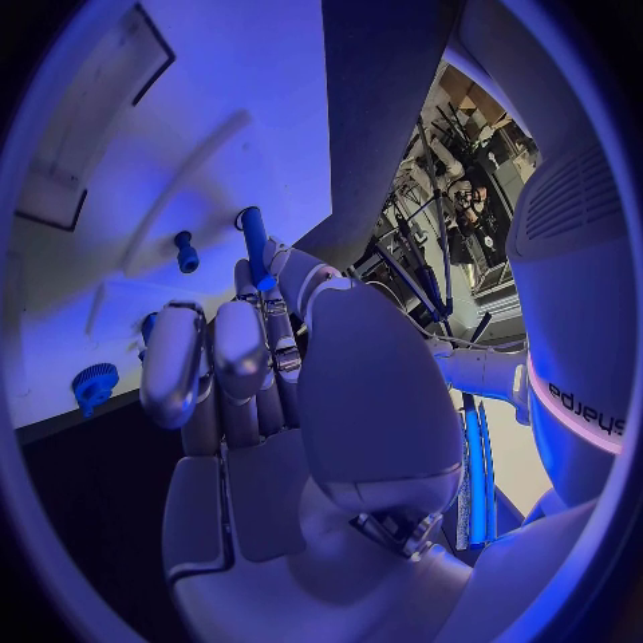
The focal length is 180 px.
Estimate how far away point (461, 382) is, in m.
0.354
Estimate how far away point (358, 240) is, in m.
0.438
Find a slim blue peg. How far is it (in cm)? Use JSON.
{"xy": [255, 245], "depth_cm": 11.5}
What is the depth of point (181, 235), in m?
0.092
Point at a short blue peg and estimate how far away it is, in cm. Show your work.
Pixel: (185, 251)
Endpoints: (181, 232), (191, 273)
Size in the image = √((191 − 181)² + (273 − 232)²) = 42 px
Physical size ≈ 2.3 cm
Distance = focal length × physical size / size in the image = 180 × 2.3 / 42 = 9.9 cm
